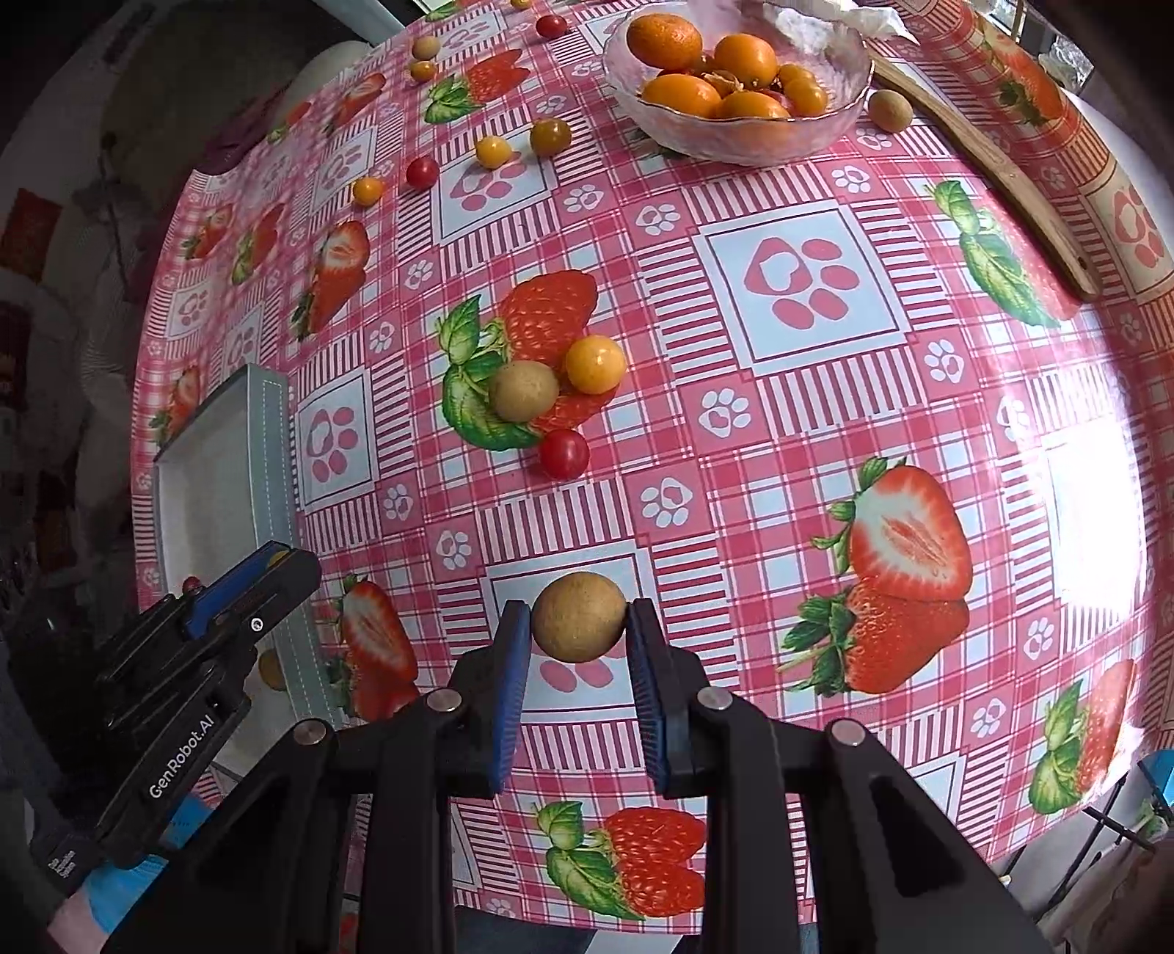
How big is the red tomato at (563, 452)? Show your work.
Real size ~ 1.9 cm
Opposite edges: (563, 428), (563, 479)
Apparent size = 479 - 428 = 51 px
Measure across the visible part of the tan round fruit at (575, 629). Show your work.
Real size ~ 2.5 cm
Opposite edges: (570, 663), (585, 572)
Apparent size = sqrt((585 - 570)**2 + (663 - 572)**2) = 92 px
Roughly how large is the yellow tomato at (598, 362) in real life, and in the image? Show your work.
Real size ~ 2.2 cm
Opposite edges: (567, 376), (622, 352)
Apparent size = sqrt((622 - 567)**2 + (376 - 352)**2) = 60 px
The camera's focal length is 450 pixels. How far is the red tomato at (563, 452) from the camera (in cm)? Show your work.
Distance from the camera = focal length * real size / apparent size = 450 * 1.9 / 51 = 16.8 cm
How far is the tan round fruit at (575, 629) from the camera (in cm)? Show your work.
Distance from the camera = focal length * real size / apparent size = 450 * 2.5 / 92 = 12.2 cm
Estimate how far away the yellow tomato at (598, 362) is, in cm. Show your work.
Distance from the camera = focal length * real size / apparent size = 450 * 2.2 / 60 = 16.5 cm
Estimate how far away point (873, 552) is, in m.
0.139
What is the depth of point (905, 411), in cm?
13.5
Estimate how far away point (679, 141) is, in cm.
14.0
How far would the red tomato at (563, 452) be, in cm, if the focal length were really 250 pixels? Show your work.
Distance from the camera = focal length * real size / apparent size = 250 * 1.9 / 51 = 9.3 cm
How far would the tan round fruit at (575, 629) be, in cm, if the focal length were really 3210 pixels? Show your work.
Distance from the camera = focal length * real size / apparent size = 3210 * 2.5 / 92 = 87.2 cm
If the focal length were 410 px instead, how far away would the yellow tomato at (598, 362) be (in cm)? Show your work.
Distance from the camera = focal length * real size / apparent size = 410 * 2.2 / 60 = 15.0 cm
